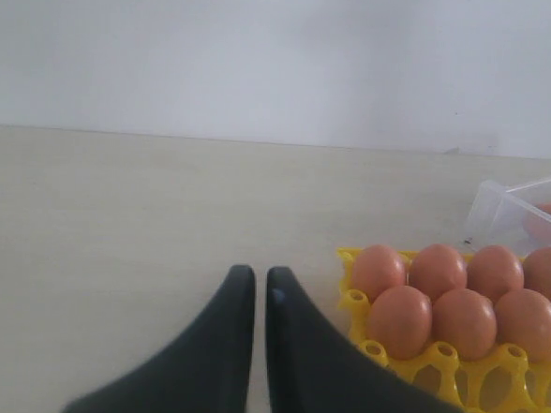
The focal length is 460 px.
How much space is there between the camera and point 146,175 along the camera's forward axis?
20.16 inches

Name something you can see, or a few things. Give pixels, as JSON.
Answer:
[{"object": "clear box", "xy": [499, 209]}, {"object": "yellow tray", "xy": [420, 359]}]

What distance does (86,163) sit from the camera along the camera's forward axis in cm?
52.4

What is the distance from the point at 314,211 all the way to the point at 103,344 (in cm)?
24.6

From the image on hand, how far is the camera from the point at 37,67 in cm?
55.5

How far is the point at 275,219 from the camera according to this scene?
45.4 cm

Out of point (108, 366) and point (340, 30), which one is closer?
point (108, 366)

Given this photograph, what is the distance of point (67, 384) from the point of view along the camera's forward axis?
0.275 metres

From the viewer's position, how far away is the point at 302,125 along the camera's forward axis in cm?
62.2

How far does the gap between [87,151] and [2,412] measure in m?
0.354

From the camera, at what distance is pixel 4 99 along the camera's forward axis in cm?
57.9

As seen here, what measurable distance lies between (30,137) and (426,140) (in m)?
0.522

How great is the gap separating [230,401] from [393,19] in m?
0.564

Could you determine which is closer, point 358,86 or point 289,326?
point 289,326

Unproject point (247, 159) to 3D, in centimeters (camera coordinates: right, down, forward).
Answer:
(-3.5, -5.9, 57.7)

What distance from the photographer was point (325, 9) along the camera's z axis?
20.97 inches

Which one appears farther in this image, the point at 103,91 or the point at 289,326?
the point at 103,91

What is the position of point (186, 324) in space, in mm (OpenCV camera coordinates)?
(-61, 82, 322)
